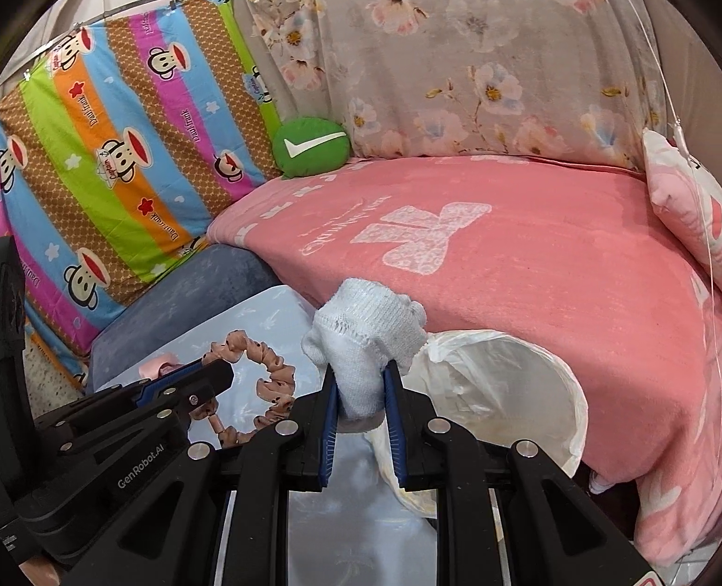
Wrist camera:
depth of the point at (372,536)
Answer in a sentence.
Looking through the camera, the point at (372,536) is about 0.206 meters away.
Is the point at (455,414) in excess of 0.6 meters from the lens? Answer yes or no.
No
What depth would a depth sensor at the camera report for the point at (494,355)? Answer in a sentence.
From the lens, the point at (494,355) is about 0.360 meters away.
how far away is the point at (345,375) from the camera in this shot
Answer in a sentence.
The depth of the point at (345,375) is 0.108 meters.
